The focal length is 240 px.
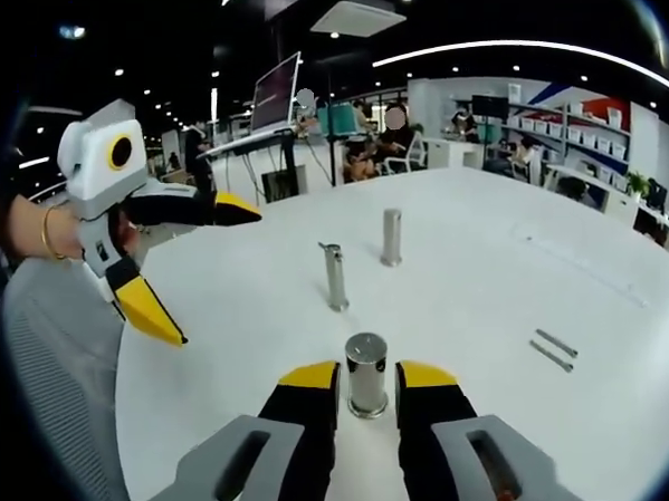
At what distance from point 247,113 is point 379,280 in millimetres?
5540

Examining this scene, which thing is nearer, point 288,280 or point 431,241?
point 288,280

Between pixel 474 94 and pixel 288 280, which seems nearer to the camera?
pixel 288 280

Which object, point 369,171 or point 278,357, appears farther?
point 369,171

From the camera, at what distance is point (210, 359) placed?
0.556 ft

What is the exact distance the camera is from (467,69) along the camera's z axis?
11.975 ft

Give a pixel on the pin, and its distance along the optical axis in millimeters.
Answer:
(366, 374), 97 millimeters

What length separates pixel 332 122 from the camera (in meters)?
1.660

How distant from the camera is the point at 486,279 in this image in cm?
22.7

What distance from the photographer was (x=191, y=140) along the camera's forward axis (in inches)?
103.34

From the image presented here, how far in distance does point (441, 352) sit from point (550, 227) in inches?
16.39

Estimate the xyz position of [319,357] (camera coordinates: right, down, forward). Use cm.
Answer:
(-1.2, 8.3, 17.0)

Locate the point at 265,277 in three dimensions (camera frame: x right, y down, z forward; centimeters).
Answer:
(-8.4, 3.2, 27.6)

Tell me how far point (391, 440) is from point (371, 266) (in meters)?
0.196

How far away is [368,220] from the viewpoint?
1.308 ft

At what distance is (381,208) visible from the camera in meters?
0.450

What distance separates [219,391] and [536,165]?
466.6 cm

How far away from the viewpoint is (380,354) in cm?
9.7
